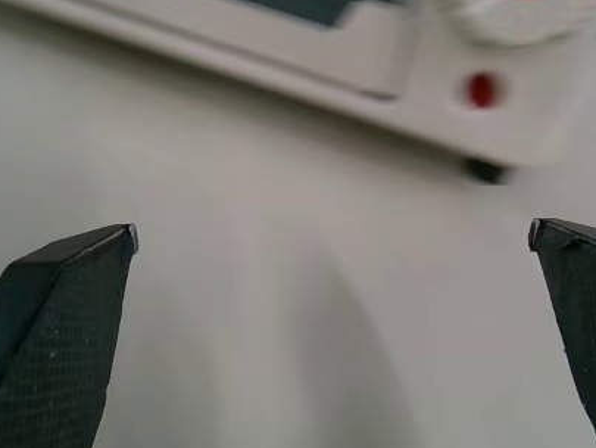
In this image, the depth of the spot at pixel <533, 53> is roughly 0.196 m.
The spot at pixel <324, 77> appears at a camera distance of 0.227 m.
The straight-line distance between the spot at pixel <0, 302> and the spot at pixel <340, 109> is 0.177 m.
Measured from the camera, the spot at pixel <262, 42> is 0.227 m away.
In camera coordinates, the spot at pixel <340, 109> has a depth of 0.230 m.
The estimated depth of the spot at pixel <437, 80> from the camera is 0.213 m.
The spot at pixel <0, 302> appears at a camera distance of 0.070 m.
